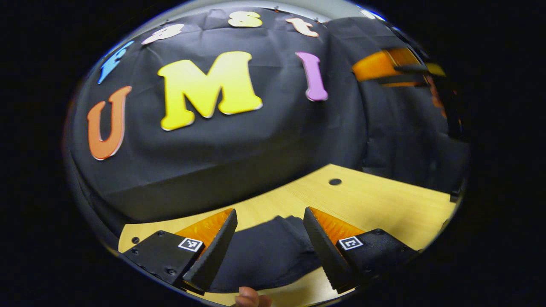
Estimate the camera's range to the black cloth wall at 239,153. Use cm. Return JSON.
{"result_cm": 44.5}
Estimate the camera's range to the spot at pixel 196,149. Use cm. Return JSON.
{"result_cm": 38.3}
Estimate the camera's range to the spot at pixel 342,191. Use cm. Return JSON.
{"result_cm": 43.3}
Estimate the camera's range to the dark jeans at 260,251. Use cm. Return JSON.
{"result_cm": 23.8}
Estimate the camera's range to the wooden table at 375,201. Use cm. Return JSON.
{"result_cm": 32.2}
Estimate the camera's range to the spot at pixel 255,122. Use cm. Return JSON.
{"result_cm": 44.8}
